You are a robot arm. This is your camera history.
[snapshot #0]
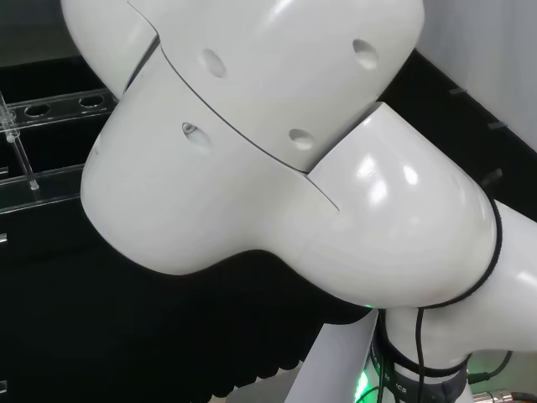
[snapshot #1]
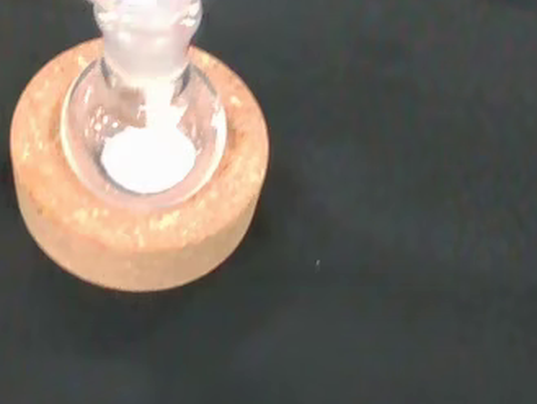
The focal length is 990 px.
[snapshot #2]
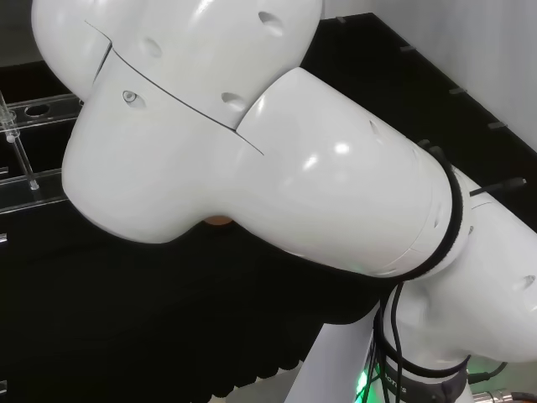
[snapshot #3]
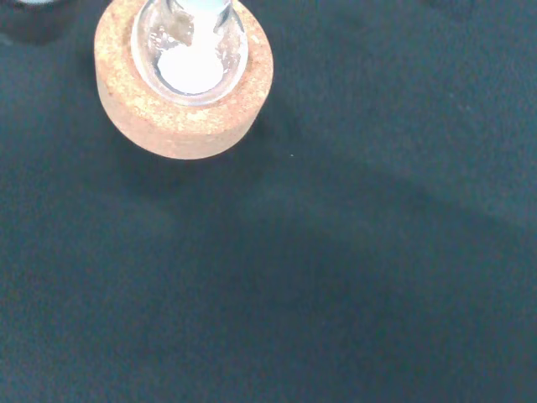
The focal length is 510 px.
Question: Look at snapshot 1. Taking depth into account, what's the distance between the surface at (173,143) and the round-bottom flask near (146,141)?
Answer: roughly 0.009 meters

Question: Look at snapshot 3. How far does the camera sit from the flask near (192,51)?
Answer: roughly 0.214 meters

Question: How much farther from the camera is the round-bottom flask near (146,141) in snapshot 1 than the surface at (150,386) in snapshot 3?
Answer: 0.079 meters

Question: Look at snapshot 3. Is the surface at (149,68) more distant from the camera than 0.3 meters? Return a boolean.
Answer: false

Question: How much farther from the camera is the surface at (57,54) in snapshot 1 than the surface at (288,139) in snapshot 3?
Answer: 0.086 meters

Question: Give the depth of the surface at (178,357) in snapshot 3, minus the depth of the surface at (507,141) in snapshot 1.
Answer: -0.147 meters

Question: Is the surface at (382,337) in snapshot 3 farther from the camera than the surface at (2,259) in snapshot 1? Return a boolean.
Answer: false

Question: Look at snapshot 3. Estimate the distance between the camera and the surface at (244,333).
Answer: roughly 0.229 meters

